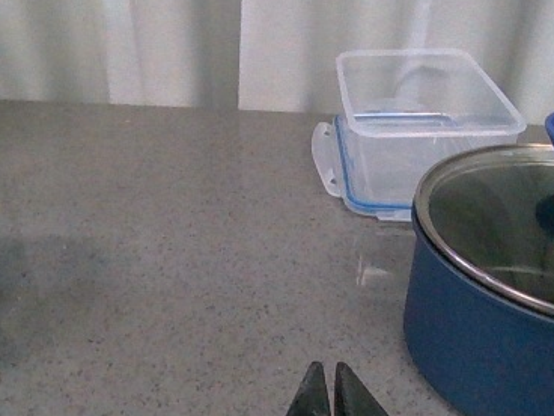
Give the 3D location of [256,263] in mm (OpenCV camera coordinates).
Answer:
(-14, 39, 417)

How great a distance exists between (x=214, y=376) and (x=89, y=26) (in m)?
0.473

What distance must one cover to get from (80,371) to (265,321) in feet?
0.363

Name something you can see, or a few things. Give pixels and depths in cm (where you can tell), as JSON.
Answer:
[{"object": "navy pot", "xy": [550, 380], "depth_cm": 25.5}, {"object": "clear container", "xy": [422, 107]}]

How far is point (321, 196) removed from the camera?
0.504m

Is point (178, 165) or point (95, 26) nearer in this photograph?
point (178, 165)

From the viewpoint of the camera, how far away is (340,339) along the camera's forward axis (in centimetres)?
34.9

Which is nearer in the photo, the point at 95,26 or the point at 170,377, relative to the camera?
the point at 170,377

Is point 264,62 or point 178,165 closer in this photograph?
point 178,165

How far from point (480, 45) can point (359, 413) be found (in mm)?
602

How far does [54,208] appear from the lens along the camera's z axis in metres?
0.480

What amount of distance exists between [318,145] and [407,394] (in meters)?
0.296

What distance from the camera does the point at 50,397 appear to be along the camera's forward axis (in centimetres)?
30.5

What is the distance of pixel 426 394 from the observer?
1.028 feet

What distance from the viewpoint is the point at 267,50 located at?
640 millimetres

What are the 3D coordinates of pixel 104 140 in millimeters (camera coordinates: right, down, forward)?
(-173, -67, 601)

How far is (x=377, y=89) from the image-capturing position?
0.656 m

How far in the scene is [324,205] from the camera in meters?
0.488
